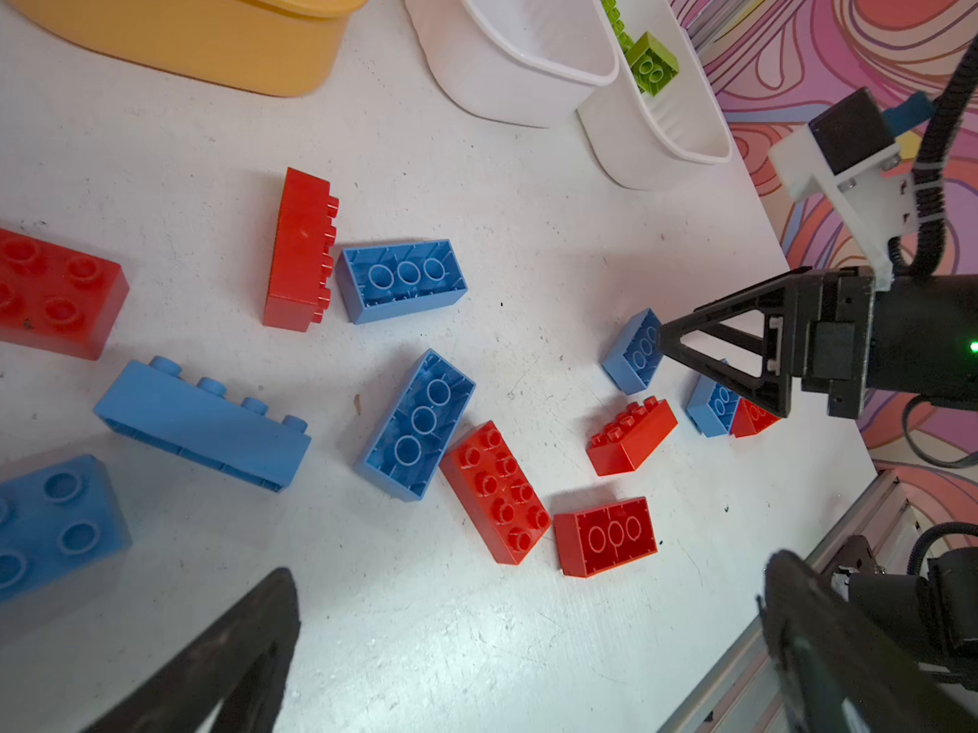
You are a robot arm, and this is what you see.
- To group a napkin with the red lego at pixel [30, 306], which side of the photo, right or left, should it be placed on?
- left
- If this photo were printed and then turned round through a half circle, which side would the blue brick at pixel [153, 408] be on, left or right?
- right
- Sweeping a vertical line from the image's left edge toward its right, would it reach the blue lego at pixel [397, 464] before the blue brick at pixel [153, 408]?
- no
- Which side of the red lego at pixel [30, 306], left or right from the camera's view, is farther from the blue lego at pixel [397, 464] for a hand to reach in?
- left
